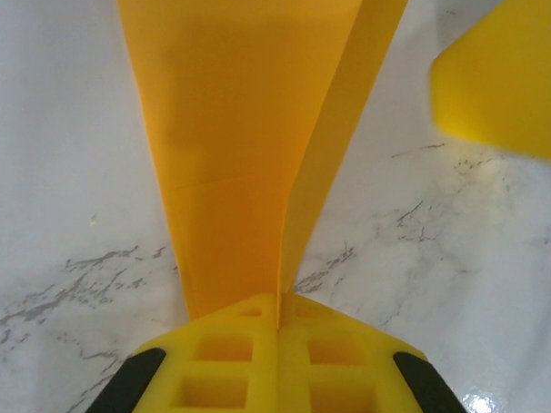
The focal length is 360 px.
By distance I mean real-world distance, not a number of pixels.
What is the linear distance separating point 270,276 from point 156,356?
1.64 inches

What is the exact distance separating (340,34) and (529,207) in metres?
0.10

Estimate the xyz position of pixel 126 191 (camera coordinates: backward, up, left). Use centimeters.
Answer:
(-8.3, 0.3, 3.5)

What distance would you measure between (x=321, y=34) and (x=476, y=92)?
0.193 feet

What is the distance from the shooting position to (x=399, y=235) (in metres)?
0.12

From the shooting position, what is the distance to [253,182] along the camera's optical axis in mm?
97

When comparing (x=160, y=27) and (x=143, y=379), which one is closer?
(x=143, y=379)

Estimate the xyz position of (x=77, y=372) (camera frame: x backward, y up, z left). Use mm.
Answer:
(-77, -36, 43)

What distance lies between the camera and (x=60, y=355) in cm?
7.6

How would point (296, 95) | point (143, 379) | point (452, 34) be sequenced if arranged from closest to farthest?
1. point (143, 379)
2. point (296, 95)
3. point (452, 34)

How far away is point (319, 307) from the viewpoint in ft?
0.27

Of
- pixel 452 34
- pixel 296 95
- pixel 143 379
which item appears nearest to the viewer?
pixel 143 379

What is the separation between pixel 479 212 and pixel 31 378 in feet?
0.47

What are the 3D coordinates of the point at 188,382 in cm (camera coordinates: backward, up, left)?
(-5.8, -2.9, 1.4)

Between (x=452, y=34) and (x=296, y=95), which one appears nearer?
(x=296, y=95)

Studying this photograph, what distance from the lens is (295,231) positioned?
0.331 ft

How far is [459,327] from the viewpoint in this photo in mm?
122

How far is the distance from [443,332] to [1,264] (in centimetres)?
12.5

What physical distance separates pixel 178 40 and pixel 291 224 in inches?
2.25

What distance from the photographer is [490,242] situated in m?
0.13

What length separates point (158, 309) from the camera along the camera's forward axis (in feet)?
0.28

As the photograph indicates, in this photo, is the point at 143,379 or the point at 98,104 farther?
the point at 98,104

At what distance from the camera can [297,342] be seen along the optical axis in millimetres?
67
